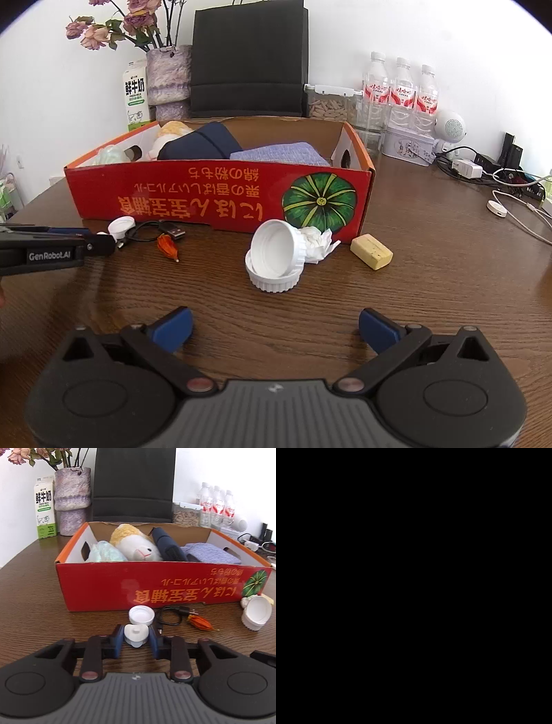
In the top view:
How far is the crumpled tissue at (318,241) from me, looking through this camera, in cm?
19.5 cm
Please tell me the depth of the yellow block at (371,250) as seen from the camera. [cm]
19.9 cm
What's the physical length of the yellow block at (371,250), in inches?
1.4 in
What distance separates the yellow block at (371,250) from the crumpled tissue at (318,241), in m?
0.046 m
